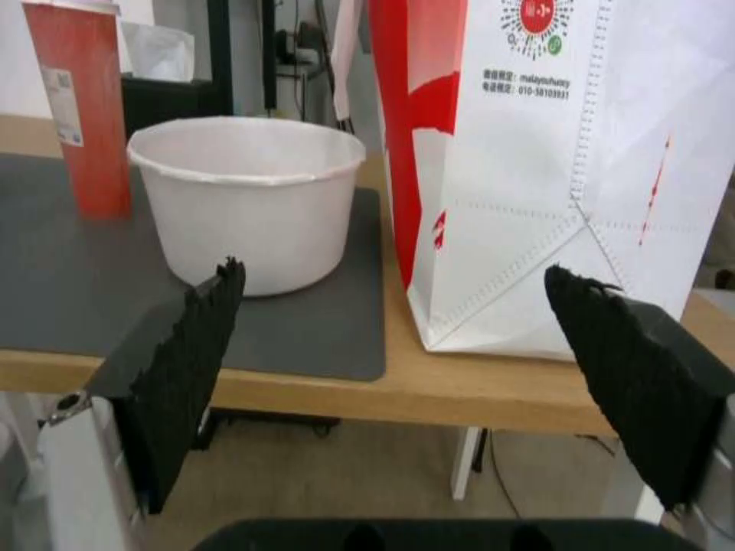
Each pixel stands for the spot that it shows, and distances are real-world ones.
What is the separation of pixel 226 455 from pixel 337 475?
35.1 cm

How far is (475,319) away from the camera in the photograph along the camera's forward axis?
28.9cm

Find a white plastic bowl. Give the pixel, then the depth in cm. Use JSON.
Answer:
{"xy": [253, 194], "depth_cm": 29.4}

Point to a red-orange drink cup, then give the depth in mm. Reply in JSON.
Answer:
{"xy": [80, 108], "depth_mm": 401}

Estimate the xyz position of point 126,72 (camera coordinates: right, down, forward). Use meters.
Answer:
(-0.499, -0.312, 0.765)

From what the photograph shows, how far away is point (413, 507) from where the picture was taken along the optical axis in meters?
1.087

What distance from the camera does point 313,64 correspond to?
212.2 centimetres

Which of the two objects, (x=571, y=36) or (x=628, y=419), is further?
(x=571, y=36)

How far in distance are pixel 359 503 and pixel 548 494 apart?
586 mm

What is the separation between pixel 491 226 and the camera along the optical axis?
0.268 metres

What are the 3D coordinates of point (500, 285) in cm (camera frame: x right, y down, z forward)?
(9.9, 0.7, 27.9)

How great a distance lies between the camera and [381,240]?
0.476 meters

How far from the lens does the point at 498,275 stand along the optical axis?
27.7cm

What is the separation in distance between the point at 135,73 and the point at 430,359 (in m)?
0.747

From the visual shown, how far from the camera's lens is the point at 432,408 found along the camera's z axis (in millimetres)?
272

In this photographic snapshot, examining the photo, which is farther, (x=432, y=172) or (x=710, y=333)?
(x=710, y=333)

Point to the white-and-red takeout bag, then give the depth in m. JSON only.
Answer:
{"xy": [560, 168], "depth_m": 0.251}

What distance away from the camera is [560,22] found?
0.749 feet

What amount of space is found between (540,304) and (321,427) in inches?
43.42

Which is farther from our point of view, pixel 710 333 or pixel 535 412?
pixel 710 333
